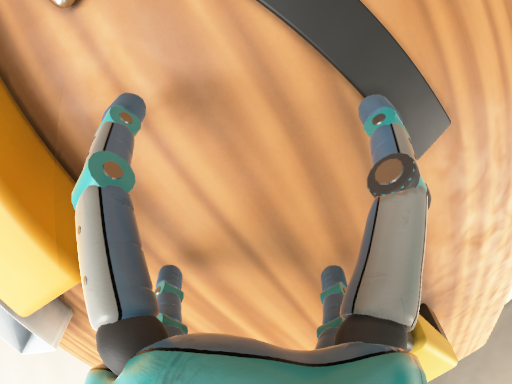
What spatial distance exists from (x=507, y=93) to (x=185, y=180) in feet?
0.740

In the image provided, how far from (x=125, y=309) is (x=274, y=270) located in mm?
144

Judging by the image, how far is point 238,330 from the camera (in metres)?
0.218

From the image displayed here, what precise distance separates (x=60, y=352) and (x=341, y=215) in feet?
4.647

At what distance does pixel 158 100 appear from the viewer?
11.7cm

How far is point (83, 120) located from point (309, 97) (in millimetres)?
124

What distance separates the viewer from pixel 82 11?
0.089 metres

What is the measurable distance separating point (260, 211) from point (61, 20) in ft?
0.534

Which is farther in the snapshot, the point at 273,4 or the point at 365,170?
the point at 365,170

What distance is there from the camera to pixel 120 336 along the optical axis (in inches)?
1.46

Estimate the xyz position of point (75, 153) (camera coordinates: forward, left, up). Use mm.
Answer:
(129, 110, 23)

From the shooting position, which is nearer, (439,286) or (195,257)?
(195,257)

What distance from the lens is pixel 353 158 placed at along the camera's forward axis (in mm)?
134

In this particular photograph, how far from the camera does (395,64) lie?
0.342 feet

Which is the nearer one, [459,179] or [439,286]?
[459,179]

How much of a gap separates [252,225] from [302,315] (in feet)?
0.364

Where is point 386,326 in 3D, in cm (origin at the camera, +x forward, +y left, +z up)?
(3.9, -2.5, -2.5)

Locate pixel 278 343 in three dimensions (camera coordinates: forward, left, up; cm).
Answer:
(23.3, -2.3, -15.6)

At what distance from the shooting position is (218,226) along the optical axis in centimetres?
15.5

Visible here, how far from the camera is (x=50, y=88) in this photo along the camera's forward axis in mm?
107

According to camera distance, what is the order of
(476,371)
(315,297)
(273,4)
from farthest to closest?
(476,371) → (315,297) → (273,4)

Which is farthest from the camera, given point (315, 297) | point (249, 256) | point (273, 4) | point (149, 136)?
point (315, 297)

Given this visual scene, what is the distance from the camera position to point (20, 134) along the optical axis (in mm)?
102
